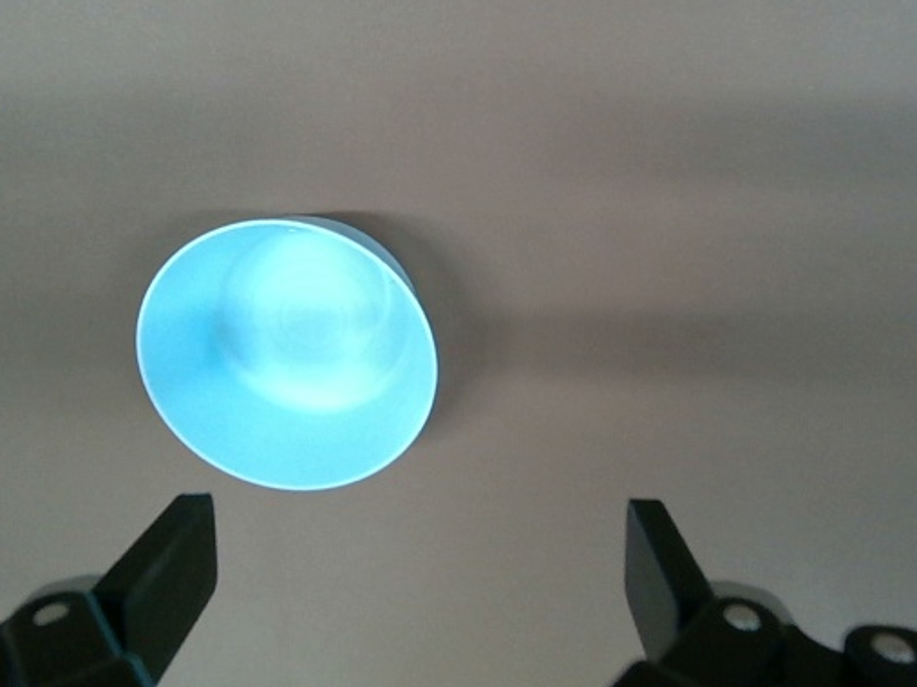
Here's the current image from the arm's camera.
### At which pixel can you see the blue bowl, and how far away, in mm?
(288, 355), 319 millimeters

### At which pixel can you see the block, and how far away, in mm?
I don't see the block anywhere in the frame.

